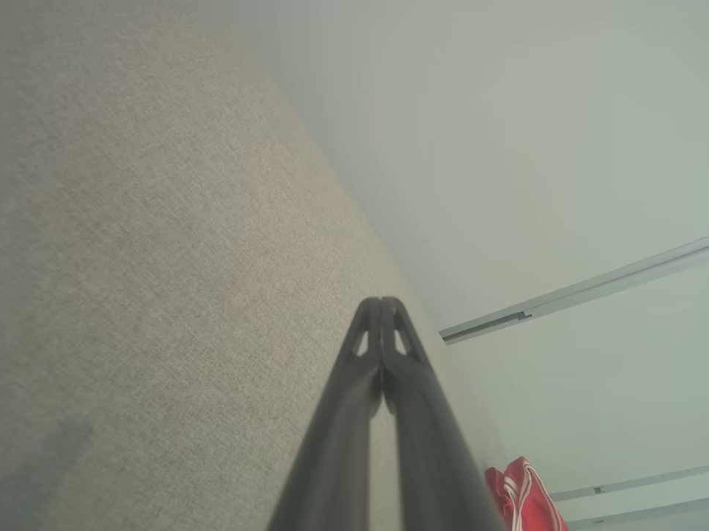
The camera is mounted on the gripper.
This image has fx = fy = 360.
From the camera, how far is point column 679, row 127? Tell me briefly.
Seen from the camera, point column 679, row 127 lies at a depth of 62.5 cm.
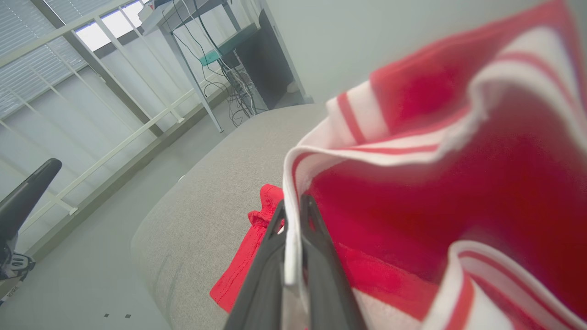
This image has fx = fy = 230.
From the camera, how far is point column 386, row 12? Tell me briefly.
Seen from the camera, point column 386, row 12 lies at a depth of 56.0 cm.
